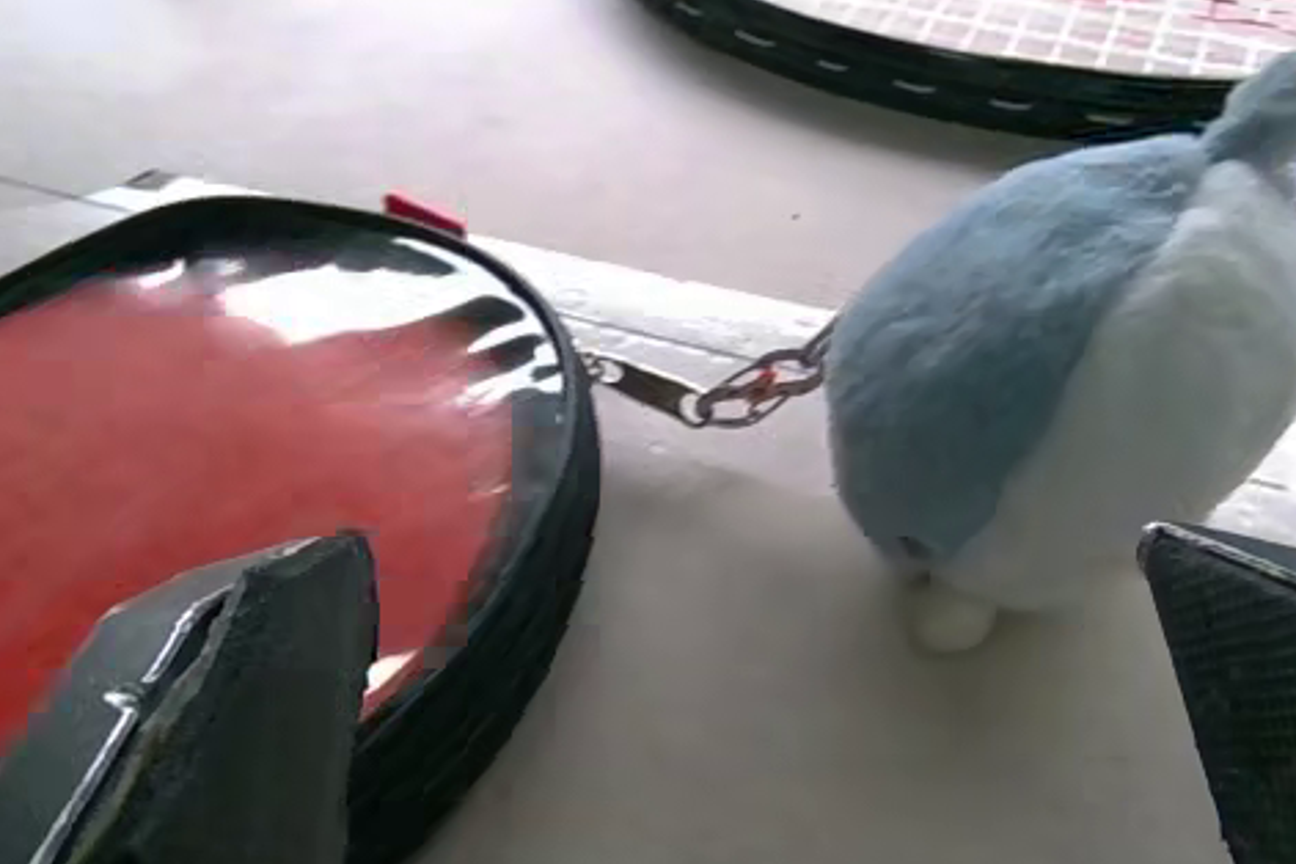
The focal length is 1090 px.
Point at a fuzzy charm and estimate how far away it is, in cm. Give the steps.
Location: (1074, 364)
Edge pixels: (1028, 166), (1209, 507)
Apparent size = √((1209 - 1028)² + (507 - 166)²) = 386 px
Real size ≈ 5.4 cm
Distance from the camera = focal length × real size / apparent size = 1090 × 5.4 / 386 = 15.2 cm
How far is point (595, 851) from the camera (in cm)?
15.4
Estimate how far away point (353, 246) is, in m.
0.25
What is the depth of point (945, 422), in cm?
14.3
